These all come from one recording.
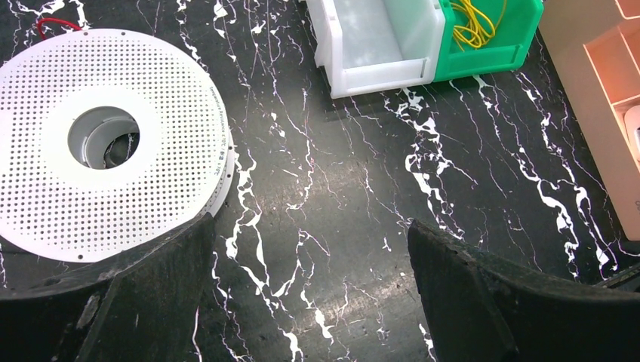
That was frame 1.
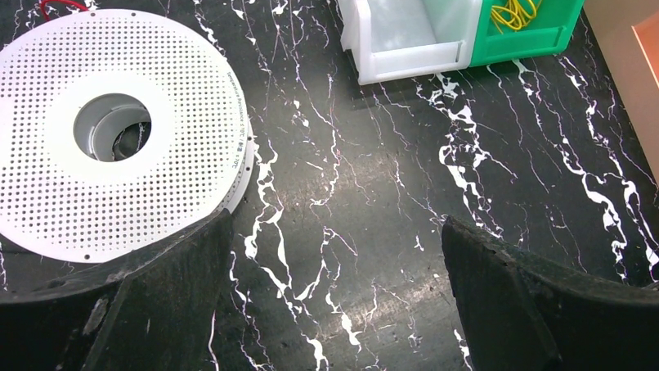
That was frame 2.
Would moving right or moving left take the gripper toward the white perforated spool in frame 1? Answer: left
